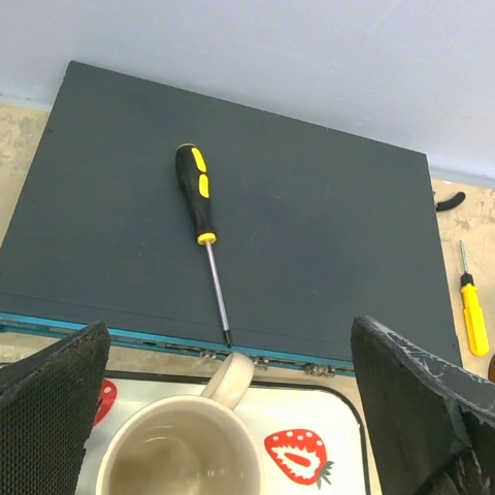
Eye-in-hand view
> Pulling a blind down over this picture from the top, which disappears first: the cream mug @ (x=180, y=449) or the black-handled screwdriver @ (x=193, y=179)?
the black-handled screwdriver
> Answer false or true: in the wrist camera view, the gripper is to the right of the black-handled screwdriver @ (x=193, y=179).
true
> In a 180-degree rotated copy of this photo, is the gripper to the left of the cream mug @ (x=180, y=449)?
yes
